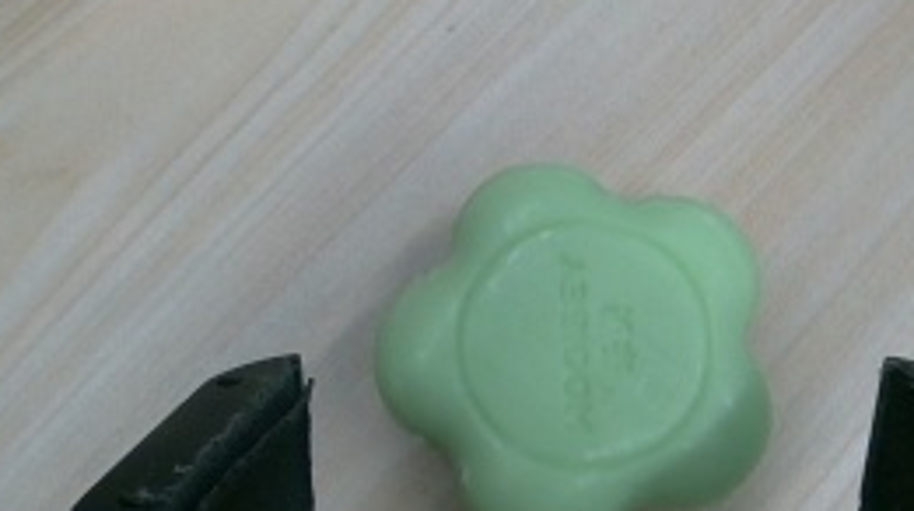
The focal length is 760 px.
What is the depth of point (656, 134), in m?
0.158
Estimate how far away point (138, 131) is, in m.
0.159
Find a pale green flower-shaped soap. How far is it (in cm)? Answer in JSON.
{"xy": [569, 372], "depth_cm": 11.4}
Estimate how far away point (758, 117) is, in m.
0.159
